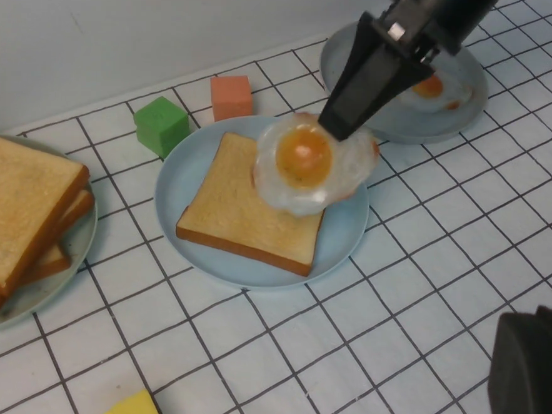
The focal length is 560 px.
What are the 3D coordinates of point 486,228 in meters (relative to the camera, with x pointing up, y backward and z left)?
(-0.021, -0.540, -0.205)

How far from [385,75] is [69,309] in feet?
1.000

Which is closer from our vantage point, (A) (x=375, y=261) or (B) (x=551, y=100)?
(A) (x=375, y=261)

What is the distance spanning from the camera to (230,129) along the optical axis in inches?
22.12

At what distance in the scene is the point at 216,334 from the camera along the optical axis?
453mm

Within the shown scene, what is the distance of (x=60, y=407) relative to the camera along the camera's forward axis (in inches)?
16.23

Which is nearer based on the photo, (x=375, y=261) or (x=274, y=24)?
(x=375, y=261)

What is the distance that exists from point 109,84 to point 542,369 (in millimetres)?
559

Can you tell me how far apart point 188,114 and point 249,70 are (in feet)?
0.320

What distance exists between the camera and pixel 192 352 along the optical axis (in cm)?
44.3

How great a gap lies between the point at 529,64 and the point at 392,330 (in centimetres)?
44.0

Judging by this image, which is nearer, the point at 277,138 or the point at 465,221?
the point at 277,138

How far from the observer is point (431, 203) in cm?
55.4

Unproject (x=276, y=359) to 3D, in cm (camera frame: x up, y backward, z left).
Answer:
(-12.0, -44.4, -0.1)

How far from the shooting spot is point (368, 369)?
0.443 m

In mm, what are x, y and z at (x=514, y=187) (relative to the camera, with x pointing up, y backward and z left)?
(21, -577, -249)

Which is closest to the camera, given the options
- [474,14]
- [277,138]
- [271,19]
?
[474,14]

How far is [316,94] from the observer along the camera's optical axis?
635 mm

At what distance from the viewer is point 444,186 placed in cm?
57.1

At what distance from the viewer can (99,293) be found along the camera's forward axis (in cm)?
47.0

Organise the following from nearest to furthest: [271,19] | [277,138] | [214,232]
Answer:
[277,138], [214,232], [271,19]

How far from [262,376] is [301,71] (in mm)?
366

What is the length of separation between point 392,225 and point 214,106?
0.211 metres
